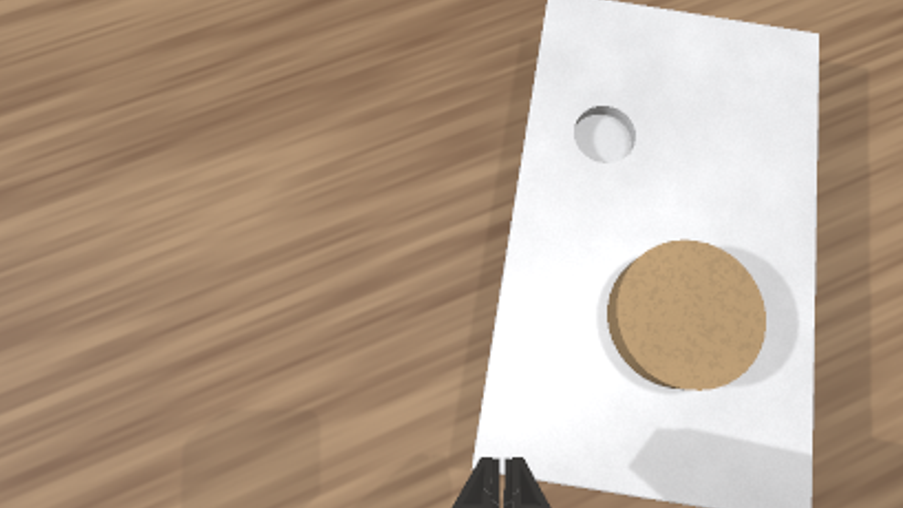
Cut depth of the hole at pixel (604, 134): 6 mm
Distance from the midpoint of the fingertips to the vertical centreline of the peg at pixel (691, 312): 68 mm
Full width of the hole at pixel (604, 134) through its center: 21 mm
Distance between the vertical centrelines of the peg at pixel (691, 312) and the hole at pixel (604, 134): 64 mm
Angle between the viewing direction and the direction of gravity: 14 degrees
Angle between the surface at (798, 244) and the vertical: 90 degrees
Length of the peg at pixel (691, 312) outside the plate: 12 mm
